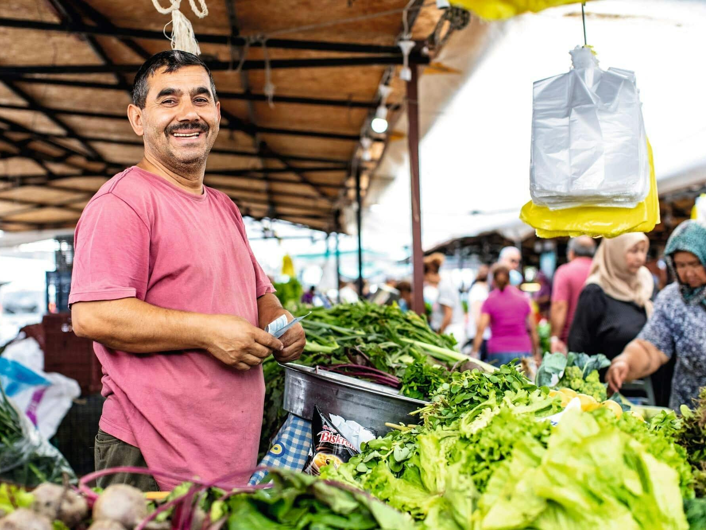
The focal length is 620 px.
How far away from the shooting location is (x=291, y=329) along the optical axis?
7.17 feet

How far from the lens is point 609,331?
14.5 ft

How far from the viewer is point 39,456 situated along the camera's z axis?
159 inches

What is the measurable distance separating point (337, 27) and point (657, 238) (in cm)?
1411

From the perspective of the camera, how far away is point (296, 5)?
14.1ft

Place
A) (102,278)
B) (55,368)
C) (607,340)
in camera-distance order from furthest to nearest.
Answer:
(55,368) > (607,340) > (102,278)

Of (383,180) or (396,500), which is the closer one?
(396,500)

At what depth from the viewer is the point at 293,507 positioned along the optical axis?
4.12 feet

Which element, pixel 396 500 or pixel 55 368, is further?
pixel 55 368

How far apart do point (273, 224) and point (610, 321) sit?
14.0m

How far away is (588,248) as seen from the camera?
5.61 metres

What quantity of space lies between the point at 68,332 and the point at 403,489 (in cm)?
476

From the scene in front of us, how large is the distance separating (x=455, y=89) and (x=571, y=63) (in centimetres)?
211

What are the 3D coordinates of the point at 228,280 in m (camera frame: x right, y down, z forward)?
(-0.41, 0.05, 2.01)

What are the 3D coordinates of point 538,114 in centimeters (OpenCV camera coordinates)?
(68, -55, 227)

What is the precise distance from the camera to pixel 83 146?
912 cm

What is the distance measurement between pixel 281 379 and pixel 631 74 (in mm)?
2142

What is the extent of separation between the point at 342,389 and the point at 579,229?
104cm

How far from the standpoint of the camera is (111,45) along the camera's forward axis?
526 cm

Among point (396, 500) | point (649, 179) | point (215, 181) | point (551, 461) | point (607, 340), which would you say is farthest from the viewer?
point (215, 181)

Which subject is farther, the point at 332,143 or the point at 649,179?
the point at 332,143

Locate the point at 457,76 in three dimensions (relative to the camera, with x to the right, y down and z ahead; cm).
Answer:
(71, -128, 421)

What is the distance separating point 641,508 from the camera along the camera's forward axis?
3.82ft
